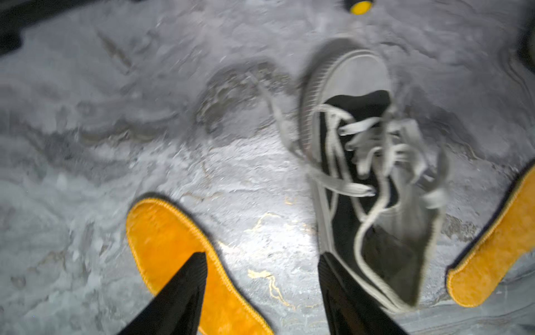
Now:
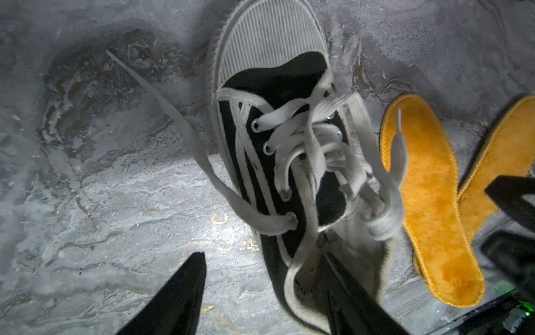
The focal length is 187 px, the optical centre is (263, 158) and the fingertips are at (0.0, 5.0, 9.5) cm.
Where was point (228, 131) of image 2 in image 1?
[322, 131]
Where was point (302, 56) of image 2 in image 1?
[376, 92]
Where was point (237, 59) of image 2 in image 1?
[335, 88]
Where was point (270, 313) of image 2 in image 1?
[314, 295]
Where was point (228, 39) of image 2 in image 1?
[332, 75]
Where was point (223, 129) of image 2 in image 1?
[318, 130]
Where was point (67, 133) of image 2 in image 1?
[210, 118]
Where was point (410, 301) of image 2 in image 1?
[441, 325]
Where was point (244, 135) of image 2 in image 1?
[333, 135]
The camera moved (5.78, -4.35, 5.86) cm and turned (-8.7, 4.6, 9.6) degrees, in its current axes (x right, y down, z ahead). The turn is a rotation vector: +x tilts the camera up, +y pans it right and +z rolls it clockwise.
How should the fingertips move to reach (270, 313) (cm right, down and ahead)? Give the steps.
Match in image 1: (314, 295)
Lens distortion: small
Without the rotation = (314, 295) rotated by (8.7, -4.6, -9.6) degrees = (312, 245)
Disparity in y = 245 − 313 = -68 px
Pixels from centre = 245 − 158 = 87 px
Depth = (focal length × move down − pixels from centre × move ahead) ÷ disparity = (187 × (-4.35) − 87 × 5.86) ÷ (-68) = (-813.45 − 509.82) ÷ (-68) = -1323.27 ÷ (-68) = 19.5 cm
Right of the camera ≈ 0.8 cm
Down from the camera ≈ 15.1 cm
From the fingertips = (right, down, depth) − fingertips = (0.8, 15.1, 19.5) − (0.0, 5.0, 9.5) = (0.8, 10.1, 10.0) cm
Between the fingers? no
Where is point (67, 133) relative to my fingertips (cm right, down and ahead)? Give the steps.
Match in image 1: (210, 118)
Lens distortion: small
Without the rotation = (210, 118) rotated by (8.7, -4.6, -9.6) degrees = (182, 97)
Disparity in x = 182 − 67 = 115 px
Pixels from centre = 182 − 263 = -81 px
Depth = (focal length × move right − pixels from centre × move ahead) ÷ disparity = (187 × 5.78 − (-81) × 5.86) ÷ 115 = (1080.86 − (-474.66)) ÷ 115 = 1555.52 ÷ 115 = 13.5 cm
Right of the camera = (x − centre x) × depth ÷ focal length = (67 − 263) × 13.5 ÷ 187 = -14.1 cm
Down from the camera = (y − centre y) × depth ÷ focal length = (133 − 158) × 13.5 ÷ 187 = -1.8 cm
From the fingertips = (right, down, depth) − fingertips = (-14.1, -1.8, 13.5) − (0.0, 5.0, 9.5) = (-14.1, -6.8, 4.0) cm
Between the fingers? no
